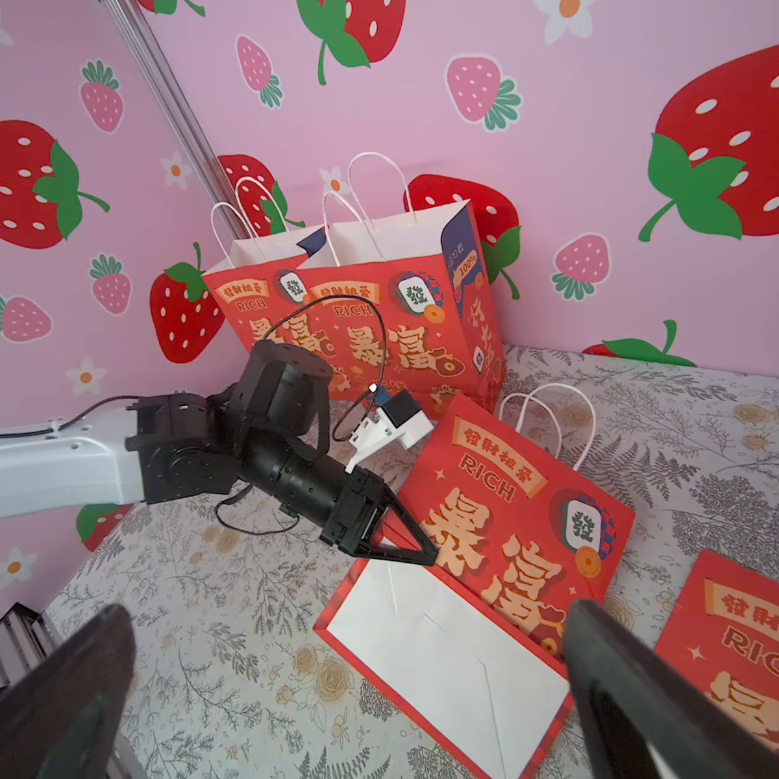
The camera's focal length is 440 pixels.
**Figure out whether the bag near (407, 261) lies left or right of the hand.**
right

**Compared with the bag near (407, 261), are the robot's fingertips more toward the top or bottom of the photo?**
bottom

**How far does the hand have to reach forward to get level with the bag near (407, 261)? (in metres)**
0.43m

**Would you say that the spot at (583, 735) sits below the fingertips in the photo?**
yes

